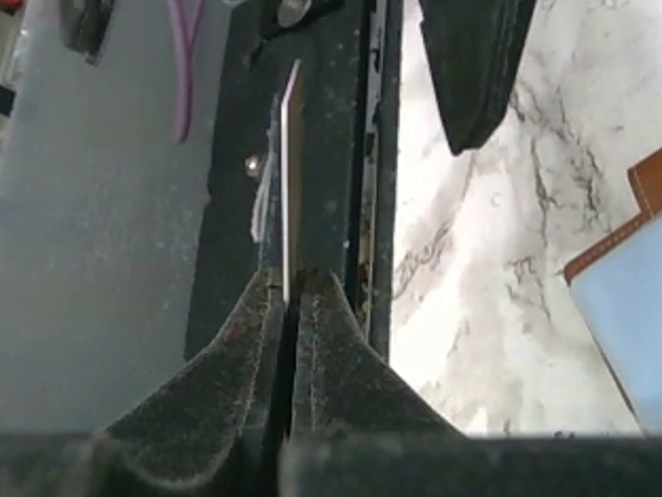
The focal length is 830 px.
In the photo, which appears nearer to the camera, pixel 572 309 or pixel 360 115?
pixel 572 309

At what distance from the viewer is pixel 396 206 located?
0.384 meters

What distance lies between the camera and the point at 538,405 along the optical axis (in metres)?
0.299

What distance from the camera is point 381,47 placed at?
0.431 meters

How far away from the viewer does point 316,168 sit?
17.26 inches

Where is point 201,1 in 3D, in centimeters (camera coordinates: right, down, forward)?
(-9.3, -17.9, 58.7)

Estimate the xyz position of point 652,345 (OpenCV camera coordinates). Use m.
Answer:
(0.099, 0.030, 0.257)

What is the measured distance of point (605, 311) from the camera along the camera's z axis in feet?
0.886

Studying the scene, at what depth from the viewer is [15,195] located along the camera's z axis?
0.762 metres

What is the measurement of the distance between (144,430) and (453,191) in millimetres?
289

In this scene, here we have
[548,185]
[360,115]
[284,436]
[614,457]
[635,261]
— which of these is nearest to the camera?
[614,457]

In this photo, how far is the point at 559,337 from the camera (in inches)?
11.81

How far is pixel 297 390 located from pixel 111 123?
59.5cm

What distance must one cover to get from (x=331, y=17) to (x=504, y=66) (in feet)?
1.008

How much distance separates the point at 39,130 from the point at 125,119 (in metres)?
0.177

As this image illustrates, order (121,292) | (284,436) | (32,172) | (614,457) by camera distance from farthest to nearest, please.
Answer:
(32,172)
(121,292)
(284,436)
(614,457)

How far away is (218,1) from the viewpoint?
574mm

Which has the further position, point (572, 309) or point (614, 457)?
point (572, 309)

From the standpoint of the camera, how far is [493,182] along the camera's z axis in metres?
0.344

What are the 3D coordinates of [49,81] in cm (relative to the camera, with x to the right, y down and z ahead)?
(-27.2, -16.2, 79.1)

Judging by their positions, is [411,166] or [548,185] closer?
[548,185]

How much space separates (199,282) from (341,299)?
0.363 metres

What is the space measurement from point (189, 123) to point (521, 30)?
39.6cm
